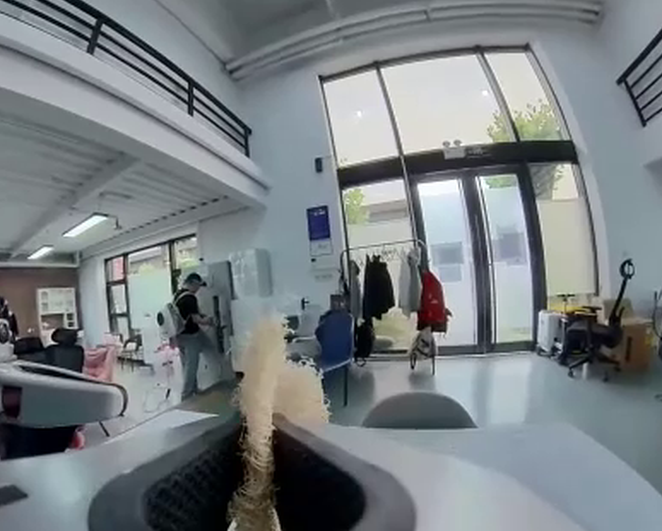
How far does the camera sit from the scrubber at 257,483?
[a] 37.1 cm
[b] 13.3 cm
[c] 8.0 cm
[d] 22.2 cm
c
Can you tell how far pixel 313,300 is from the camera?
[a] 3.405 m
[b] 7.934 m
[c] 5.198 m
a
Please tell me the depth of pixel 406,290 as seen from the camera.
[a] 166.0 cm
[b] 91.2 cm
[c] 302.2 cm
c
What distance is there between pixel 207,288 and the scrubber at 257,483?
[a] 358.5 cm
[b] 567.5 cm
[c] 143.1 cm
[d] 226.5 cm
a
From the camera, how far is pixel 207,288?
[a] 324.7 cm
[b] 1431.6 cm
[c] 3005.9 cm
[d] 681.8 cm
a
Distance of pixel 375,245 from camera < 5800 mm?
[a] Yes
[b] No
a
